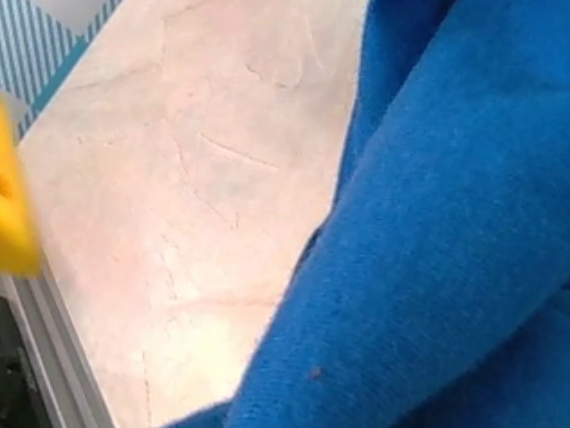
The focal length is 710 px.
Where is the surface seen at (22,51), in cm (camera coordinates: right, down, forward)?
(-25.8, -16.0, 67.9)

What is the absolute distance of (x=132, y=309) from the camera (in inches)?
17.49

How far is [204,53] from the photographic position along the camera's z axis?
0.52 meters

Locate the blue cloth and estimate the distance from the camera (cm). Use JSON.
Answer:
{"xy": [511, 232], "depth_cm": 6.9}

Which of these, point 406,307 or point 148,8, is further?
point 148,8

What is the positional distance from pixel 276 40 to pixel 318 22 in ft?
0.10

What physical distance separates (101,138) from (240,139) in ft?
0.54

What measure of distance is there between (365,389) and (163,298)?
0.38 meters

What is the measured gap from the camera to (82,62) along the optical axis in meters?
0.65

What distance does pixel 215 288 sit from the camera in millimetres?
405

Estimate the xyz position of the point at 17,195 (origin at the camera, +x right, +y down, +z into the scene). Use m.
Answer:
(-0.054, -0.004, 0.139)

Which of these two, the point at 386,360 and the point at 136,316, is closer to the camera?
the point at 386,360

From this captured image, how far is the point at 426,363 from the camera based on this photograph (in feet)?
0.21

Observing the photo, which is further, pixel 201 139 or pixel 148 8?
pixel 148 8

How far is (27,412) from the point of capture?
17.62 inches

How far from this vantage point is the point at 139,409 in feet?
1.31

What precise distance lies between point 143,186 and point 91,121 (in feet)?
0.41

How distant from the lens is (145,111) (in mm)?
539
